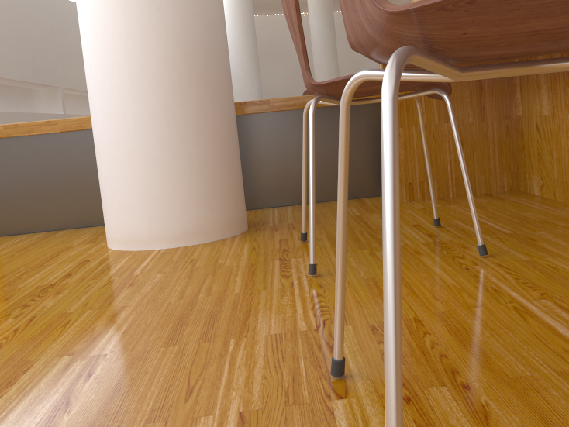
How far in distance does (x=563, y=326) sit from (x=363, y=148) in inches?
67.2

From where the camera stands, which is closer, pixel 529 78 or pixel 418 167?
pixel 529 78

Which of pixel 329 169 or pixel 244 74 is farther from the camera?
pixel 244 74

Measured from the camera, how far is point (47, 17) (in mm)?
6563

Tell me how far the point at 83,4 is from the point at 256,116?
2.68 feet

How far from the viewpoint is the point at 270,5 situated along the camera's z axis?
1221cm

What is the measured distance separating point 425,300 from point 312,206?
357 mm

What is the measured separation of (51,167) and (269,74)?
10976 mm

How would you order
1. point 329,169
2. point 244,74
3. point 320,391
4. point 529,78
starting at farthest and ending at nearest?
1. point 244,74
2. point 329,169
3. point 529,78
4. point 320,391

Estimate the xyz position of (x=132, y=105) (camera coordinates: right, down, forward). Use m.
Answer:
(-0.42, -0.30, 1.91)

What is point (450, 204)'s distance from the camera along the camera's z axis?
2.23 metres

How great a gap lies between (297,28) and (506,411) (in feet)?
3.14

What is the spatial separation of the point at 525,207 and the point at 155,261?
107cm

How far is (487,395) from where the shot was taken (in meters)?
0.76

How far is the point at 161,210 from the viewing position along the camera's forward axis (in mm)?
1945

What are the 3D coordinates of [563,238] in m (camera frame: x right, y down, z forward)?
(0.63, 0.06, 1.52)

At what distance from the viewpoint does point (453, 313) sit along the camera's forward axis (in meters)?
1.07

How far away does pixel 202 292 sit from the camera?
54.8 inches

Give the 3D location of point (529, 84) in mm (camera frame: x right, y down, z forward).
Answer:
(795, -419, 2169)

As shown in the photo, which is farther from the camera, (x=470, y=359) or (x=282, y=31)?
(x=282, y=31)

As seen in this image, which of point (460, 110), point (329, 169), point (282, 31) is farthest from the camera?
point (282, 31)

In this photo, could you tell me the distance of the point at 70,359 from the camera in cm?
106

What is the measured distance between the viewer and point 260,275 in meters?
1.49
